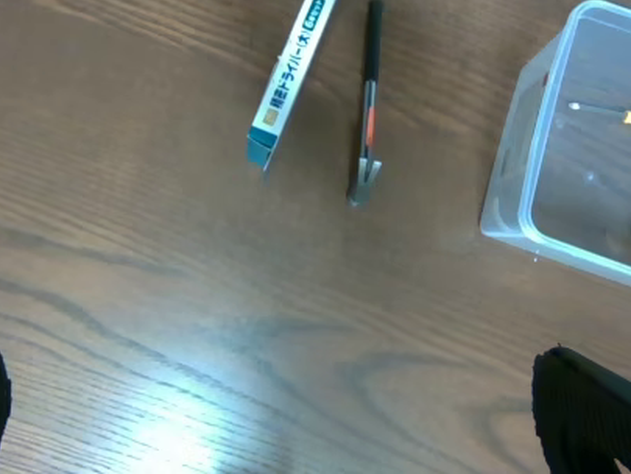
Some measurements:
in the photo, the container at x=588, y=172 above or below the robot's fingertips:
above
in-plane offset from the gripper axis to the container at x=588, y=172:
right by 268 mm, down by 106 mm
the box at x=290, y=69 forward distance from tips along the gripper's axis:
297 mm
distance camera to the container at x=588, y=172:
446 mm
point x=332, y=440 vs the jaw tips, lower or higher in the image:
lower
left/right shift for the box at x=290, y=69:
right by 4 mm
